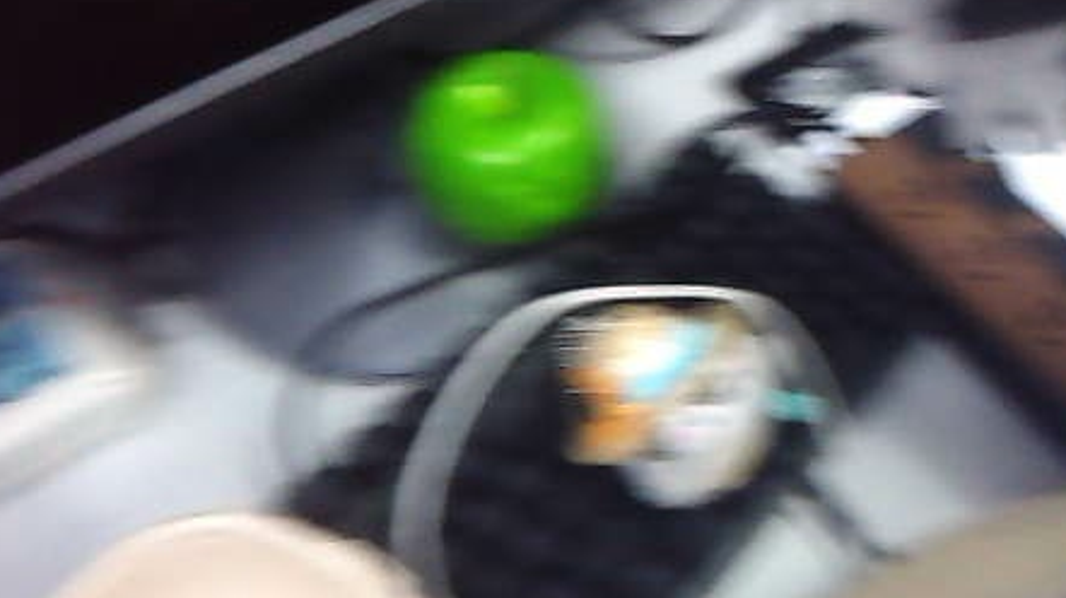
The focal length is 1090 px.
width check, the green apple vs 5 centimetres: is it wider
yes

